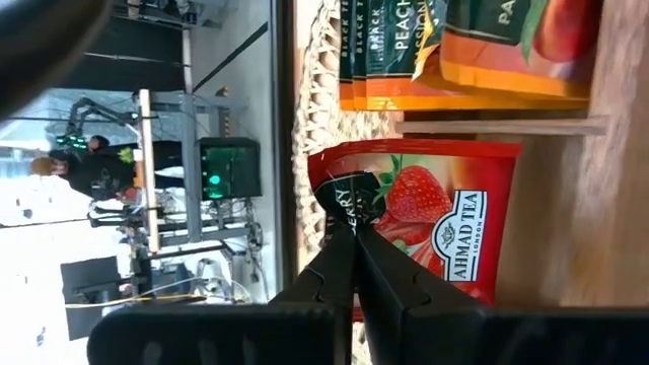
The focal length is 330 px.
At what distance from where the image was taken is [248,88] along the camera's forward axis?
105.48 inches

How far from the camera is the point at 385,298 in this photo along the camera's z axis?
70 millimetres

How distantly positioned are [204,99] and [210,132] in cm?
28.1

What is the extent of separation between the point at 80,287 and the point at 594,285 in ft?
10.476

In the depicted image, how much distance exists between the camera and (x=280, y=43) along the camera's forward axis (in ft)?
1.070

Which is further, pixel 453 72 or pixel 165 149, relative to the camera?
pixel 165 149

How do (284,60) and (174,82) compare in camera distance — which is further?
(174,82)

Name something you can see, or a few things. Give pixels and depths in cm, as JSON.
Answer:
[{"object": "red strawberry sachet", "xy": [445, 219], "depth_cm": 11.0}]

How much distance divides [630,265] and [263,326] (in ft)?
0.386

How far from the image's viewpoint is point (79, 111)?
108.59 inches

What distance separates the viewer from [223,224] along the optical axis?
2867 mm

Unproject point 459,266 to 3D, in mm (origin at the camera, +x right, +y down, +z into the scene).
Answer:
(46, 28, 113)

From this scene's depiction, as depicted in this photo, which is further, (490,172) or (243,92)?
(243,92)

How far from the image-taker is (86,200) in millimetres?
2917

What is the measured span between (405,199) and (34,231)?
3770 mm

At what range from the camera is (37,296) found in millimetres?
2888

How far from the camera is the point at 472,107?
10.4cm

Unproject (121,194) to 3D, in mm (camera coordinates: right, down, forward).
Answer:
(-1703, 69, 2708)
